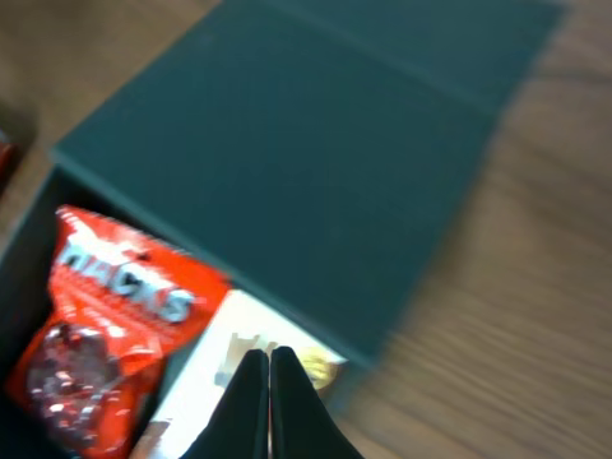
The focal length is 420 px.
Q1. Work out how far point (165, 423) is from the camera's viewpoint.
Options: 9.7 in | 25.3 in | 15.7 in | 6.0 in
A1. 9.7 in

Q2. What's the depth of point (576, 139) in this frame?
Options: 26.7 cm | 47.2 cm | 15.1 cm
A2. 26.7 cm

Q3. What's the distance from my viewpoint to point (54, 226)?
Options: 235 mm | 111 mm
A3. 235 mm

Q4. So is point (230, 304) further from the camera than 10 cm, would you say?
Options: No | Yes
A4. Yes

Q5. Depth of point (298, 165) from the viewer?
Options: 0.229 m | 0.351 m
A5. 0.229 m

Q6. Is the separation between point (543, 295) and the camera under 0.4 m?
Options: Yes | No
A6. Yes

